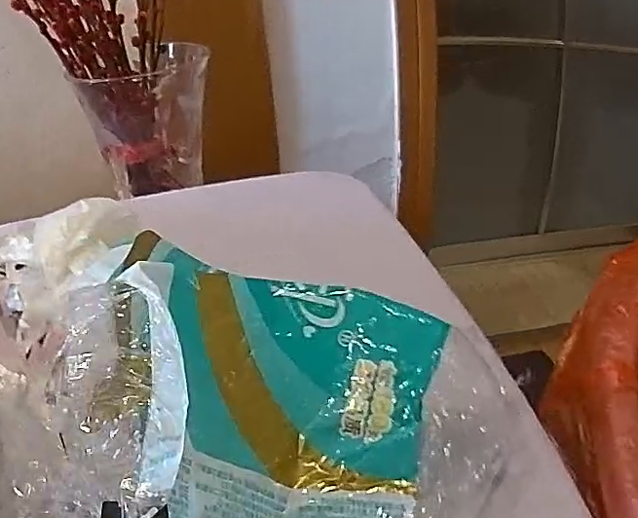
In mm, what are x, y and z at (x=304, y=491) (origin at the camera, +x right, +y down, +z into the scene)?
(-2, 56, 139)

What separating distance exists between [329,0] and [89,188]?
1.504ft

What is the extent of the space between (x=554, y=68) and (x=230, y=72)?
0.86 metres

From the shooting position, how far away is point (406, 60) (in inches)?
34.42

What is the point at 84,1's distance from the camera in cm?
47.1

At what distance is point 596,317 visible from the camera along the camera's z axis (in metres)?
0.25

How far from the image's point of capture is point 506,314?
136.3cm

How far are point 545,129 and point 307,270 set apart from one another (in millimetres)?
1269

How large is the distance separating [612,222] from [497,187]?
452 mm

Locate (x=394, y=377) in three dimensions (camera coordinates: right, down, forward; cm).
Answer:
(2.2, 3.2, 16.8)

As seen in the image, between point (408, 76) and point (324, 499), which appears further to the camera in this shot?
point (408, 76)

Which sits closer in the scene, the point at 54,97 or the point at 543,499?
the point at 543,499

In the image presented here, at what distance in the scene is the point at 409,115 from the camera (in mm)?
921

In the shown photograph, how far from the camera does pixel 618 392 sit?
20.7cm

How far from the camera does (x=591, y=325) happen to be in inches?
9.74

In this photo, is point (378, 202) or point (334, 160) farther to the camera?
point (334, 160)

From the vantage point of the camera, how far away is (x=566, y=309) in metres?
1.39

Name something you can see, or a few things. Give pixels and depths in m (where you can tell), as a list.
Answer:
- teal-and-gold plastic wrapper (292, 408): 0.150 m
- glass vase (146, 126)
